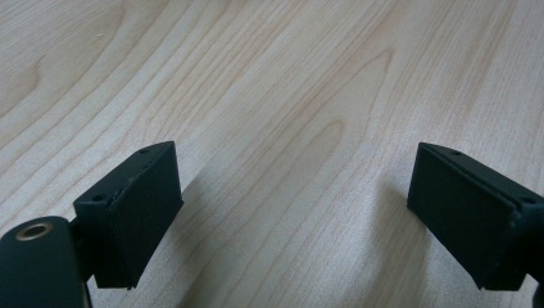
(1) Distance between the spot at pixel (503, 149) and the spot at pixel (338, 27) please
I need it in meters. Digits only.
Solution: 0.090
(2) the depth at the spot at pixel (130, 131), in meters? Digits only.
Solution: 0.114
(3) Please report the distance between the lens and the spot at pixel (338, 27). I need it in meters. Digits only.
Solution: 0.140
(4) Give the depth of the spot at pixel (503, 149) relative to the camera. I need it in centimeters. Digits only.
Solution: 11.0
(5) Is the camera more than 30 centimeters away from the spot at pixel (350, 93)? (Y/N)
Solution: N.
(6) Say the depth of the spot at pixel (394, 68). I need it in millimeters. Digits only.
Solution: 128
